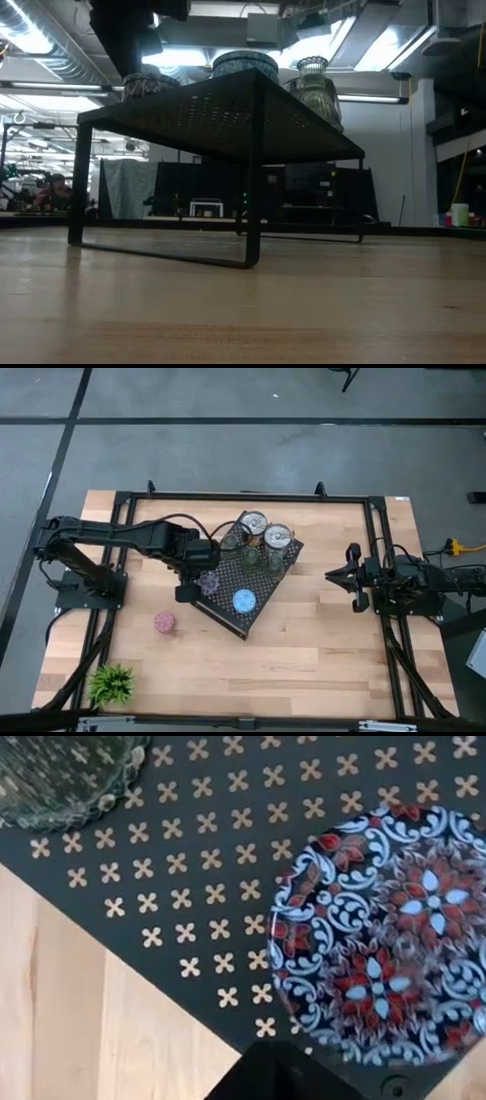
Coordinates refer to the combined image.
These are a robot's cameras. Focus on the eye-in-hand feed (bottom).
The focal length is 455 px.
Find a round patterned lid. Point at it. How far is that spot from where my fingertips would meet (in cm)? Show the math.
Where the fingertips would meet: pixel (268, 1061), depth ≈ 11.0 cm
Round patterned lid: pixel (405, 932), depth ≈ 10.3 cm
Ahead = object depth - fingertip depth = 10.3 - 11.0 = -0.7 cm
Right of the fingertips ≈ 3.1 cm
Down from the fingertips ≈ -3.0 cm
Total distance = √(ahead² + right² + down²) = √((-0.7)² + 3.1² + (-3.0)²) = 4.4 cm
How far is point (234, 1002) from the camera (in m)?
0.15
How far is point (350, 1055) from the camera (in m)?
0.11
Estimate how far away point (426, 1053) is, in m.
0.11
